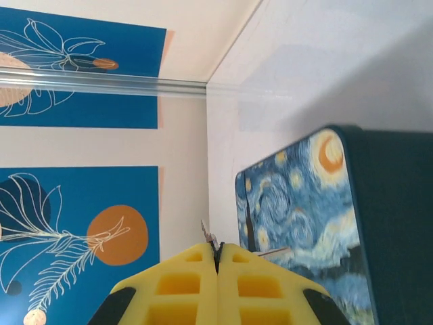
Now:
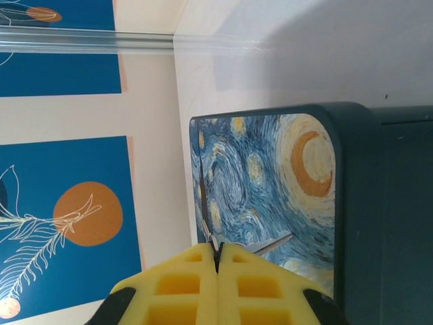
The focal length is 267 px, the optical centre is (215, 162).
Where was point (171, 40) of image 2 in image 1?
[204, 87]
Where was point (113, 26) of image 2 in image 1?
[157, 73]
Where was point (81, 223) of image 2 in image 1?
[110, 243]
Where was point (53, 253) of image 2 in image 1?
[82, 269]
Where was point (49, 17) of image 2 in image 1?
[108, 65]
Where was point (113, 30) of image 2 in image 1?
[156, 77]
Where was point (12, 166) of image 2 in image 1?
[58, 186]
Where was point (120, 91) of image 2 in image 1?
[156, 127]
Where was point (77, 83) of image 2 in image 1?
[121, 118]
